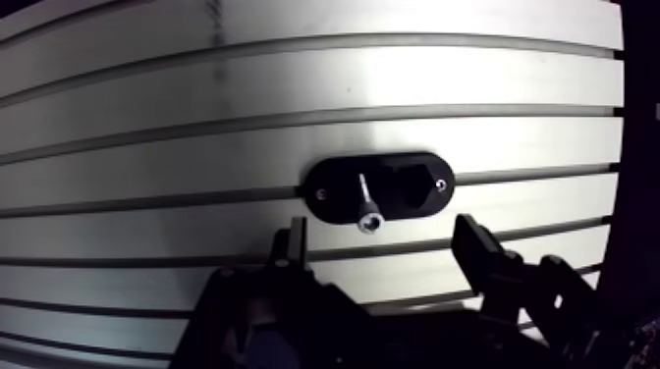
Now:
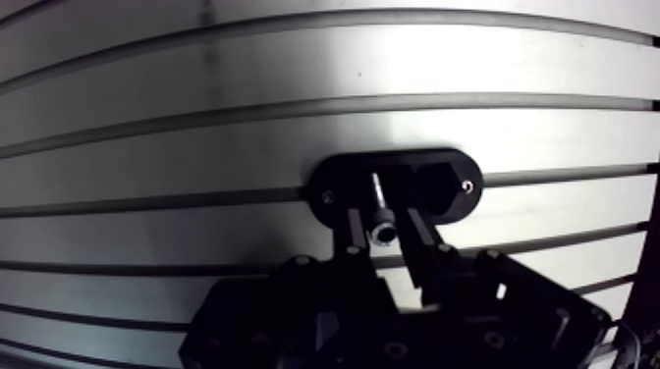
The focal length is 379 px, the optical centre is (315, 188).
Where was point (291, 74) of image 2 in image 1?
[289, 89]
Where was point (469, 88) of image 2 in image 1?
[442, 100]
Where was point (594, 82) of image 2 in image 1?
[556, 92]
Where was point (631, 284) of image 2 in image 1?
[598, 272]
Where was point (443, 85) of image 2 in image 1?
[419, 98]
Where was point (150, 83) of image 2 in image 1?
[165, 96]
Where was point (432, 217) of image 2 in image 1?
[409, 210]
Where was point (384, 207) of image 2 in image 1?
[370, 202]
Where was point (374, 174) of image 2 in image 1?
[361, 174]
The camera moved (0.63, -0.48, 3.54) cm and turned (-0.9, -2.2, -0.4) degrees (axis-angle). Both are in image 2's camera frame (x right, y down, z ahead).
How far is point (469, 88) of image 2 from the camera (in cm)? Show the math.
Same point in image 1: (442, 100)
Lens distortion: too large to triangulate
Depth by eye ≈ 20.1 cm
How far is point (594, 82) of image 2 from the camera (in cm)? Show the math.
Same point in image 1: (556, 92)
Lens distortion: too large to triangulate
Depth by eye ≈ 19.5 cm
